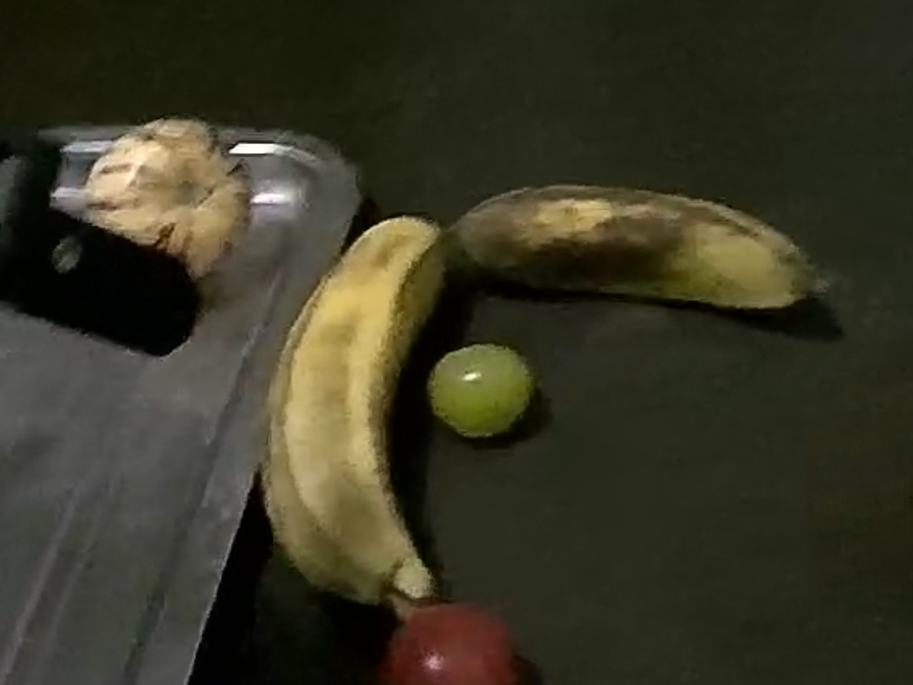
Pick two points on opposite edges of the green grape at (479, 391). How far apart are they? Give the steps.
True size ≈ 2.7 cm
Opposite edges: (429, 391), (532, 391)
Apparent size = 532 - 429 = 103 px
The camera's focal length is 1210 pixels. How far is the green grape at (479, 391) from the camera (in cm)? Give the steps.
Distance = focal length * true size / apparent size = 1210 * 2.7 / 103 = 31.7 cm
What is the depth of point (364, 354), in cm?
30.1
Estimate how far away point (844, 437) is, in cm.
32.3
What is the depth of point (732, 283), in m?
0.342
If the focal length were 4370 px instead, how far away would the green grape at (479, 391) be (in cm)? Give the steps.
Distance = focal length * true size / apparent size = 4370 * 2.7 / 103 = 114.6 cm
